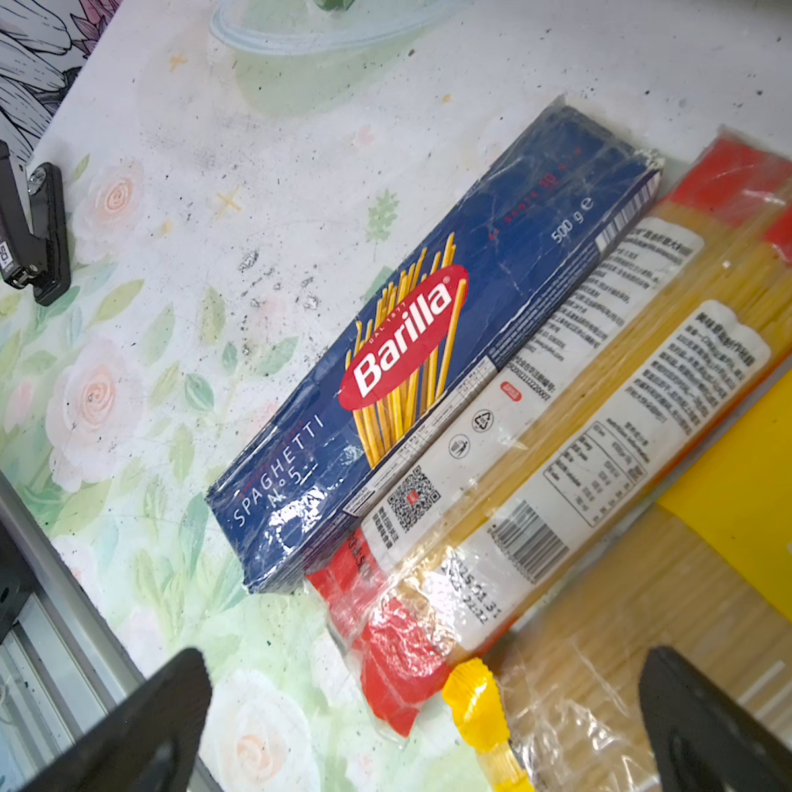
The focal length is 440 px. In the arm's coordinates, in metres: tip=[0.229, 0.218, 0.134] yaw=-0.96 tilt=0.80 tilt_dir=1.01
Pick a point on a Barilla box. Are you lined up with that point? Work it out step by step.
Barilla box: pixel (523, 237)
Going straight down, the gripper lands at: (508, 611)
Gap right in the image ≈ 0.016 m
Gap up in the image ≈ 0.151 m
Image right, in the arm's axes = (cos(yaw), sin(yaw)) = (cos(-0.96), sin(-0.96)) = (0.574, -0.819)
Image up, in the arm's axes = (-sin(yaw), cos(yaw)) = (0.819, 0.574)
Move = gap right * image right + gap up * image up = 0.016 * (0.574, -0.819) + 0.151 * (0.819, 0.574) = (0.133, 0.074) m
Goal = tip + move = (0.229, 0.218) + (0.133, 0.074) = (0.362, 0.292) m
Distance to move = sqrt(0.133^2 + 0.074^2) = 0.152 m
Lined up (within 0.02 m)? 0.152 >= 0.02, so no
